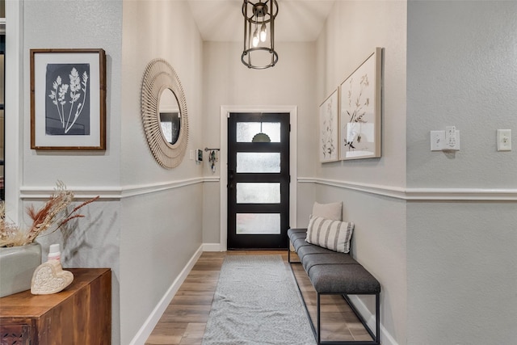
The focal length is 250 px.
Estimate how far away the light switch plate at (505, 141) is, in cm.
143.0
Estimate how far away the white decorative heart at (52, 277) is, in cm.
116.0
